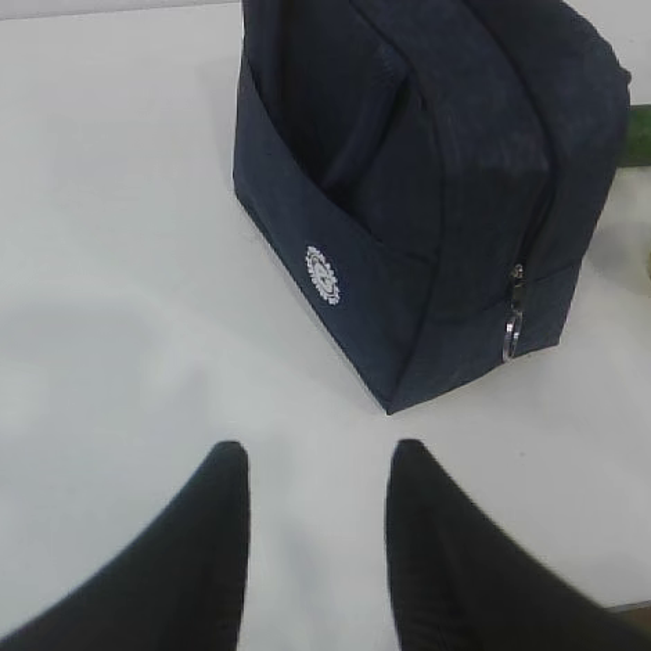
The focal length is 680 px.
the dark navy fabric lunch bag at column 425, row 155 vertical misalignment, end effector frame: Up: 1.3in
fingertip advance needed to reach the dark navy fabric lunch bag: 7.0in
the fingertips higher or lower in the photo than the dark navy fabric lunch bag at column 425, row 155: Lower
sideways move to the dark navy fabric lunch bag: Right: 1.8in
